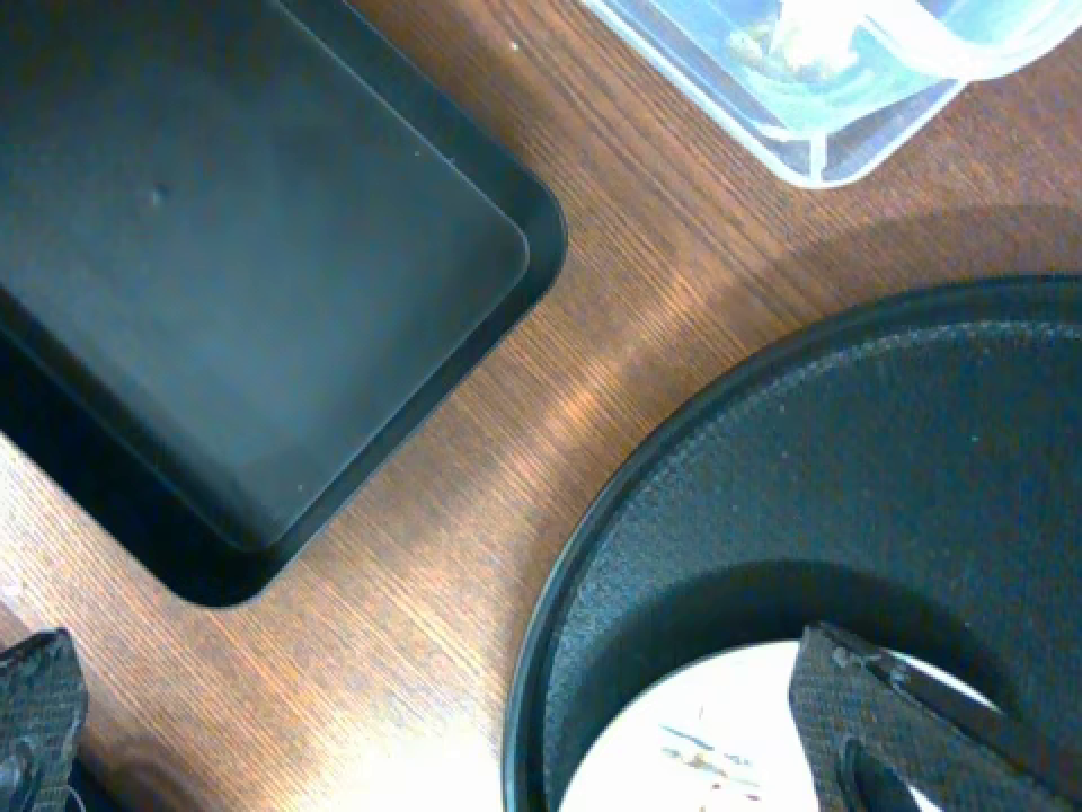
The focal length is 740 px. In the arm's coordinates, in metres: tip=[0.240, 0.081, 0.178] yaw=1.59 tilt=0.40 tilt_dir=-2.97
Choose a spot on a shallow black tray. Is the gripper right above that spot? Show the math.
Shallow black tray: pixel (900, 486)
Where the gripper would land: (472, 462)
Gap right in the picture ≈ 0.160 m
Gap up in the picture ≈ -0.005 m
Picture right, in the arm's axes = (cos(yaw), sin(yaw)) = (cos(1.59), sin(1.59)) = (-0.019, 1.000)
Picture up, in the arm's axes = (-sin(yaw), cos(yaw)) = (-1.000, -0.019)
Move = gap right · picture right + gap up · picture up = 0.160 · (-0.019, 1.000) + (-0.005) · (-1.000, -0.019) = (0.002, 0.160) m
New position = tip + move = (0.240, 0.081) + (0.002, 0.160) = (0.242, 0.241) m
Distance to move = √(0.002² + 0.160²) = 0.160 m
Lined up (within 0.02 m)? 0.160 ≥ 0.02, so no
